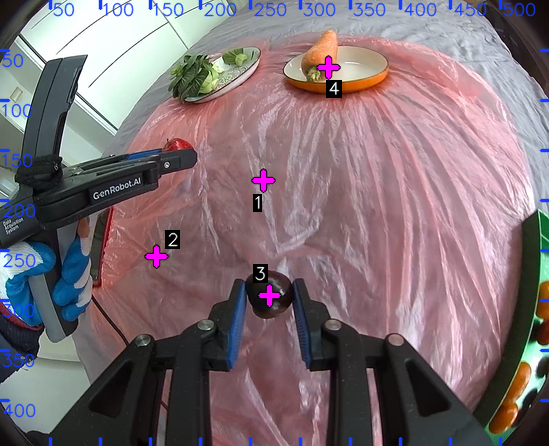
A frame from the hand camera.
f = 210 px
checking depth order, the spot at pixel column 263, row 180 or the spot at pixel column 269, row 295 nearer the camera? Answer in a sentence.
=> Of the spot at pixel column 263, row 180 and the spot at pixel column 269, row 295, nearest the camera position is the spot at pixel column 269, row 295.
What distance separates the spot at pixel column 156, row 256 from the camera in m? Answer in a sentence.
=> The range from the camera to the spot at pixel column 156, row 256 is 0.237 meters.
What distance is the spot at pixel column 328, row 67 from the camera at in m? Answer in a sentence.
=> Measured from the camera, the spot at pixel column 328, row 67 is 0.223 meters away.
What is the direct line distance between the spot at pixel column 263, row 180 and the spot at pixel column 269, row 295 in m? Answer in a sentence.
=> From the spot at pixel column 263, row 180 to the spot at pixel column 269, row 295 it is 0.134 meters.
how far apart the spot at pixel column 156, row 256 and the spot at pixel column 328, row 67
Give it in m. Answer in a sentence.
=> The 3D distance between the spot at pixel column 156, row 256 and the spot at pixel column 328, row 67 comes to 0.345 meters.
